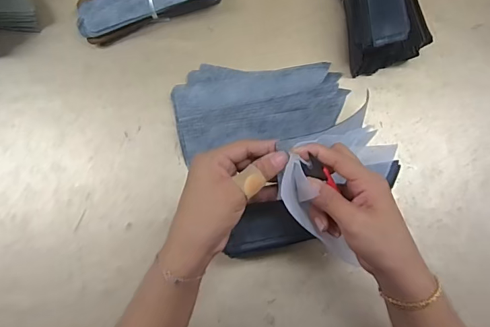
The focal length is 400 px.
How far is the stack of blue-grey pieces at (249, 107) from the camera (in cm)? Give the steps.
Opposite edges: (175, 119), (341, 76)
Physical span ≈ 21.8 cm
Span in the image = √((341 - 175)² + (119 - 76)²) = 171 px
Depth = focal length × physical span / span in the image = 400 × 21.8 / 171 = 51.0 cm
